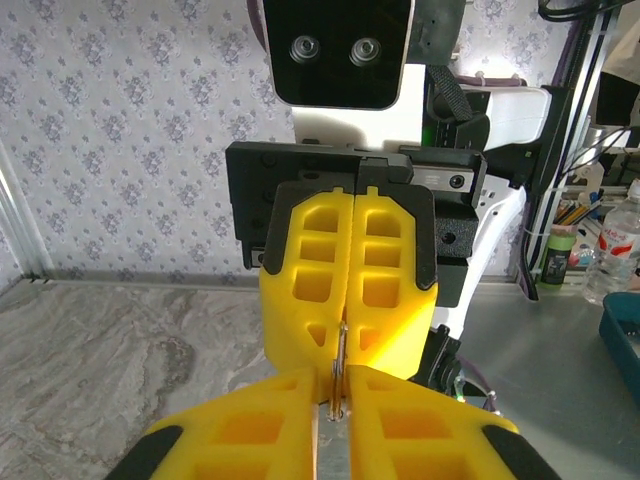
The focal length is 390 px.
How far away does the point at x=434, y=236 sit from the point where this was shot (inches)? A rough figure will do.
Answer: About 5 inches
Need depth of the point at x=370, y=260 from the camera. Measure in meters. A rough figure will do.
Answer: About 0.12 meters
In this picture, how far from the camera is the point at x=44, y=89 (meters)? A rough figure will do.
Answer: About 0.68 meters
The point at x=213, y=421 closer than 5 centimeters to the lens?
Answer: No
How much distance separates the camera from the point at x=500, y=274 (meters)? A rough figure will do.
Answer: About 0.79 meters
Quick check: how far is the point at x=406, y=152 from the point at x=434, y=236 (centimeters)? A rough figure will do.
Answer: About 5 centimeters
